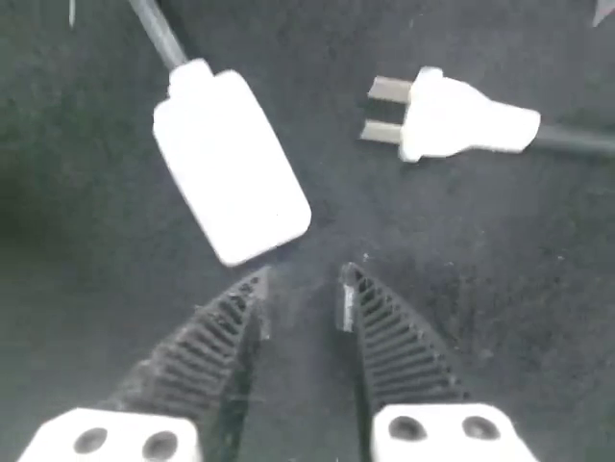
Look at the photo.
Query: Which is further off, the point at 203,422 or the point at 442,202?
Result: point at 442,202
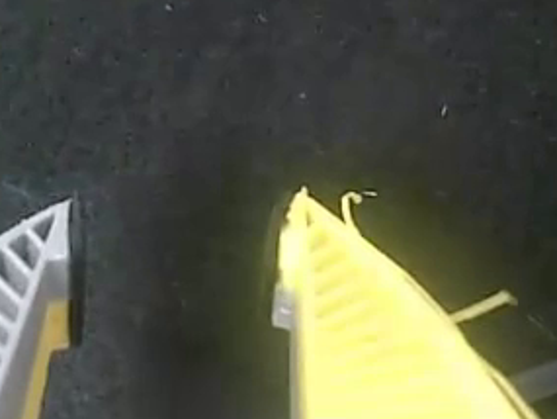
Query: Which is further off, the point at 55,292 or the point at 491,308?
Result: point at 491,308
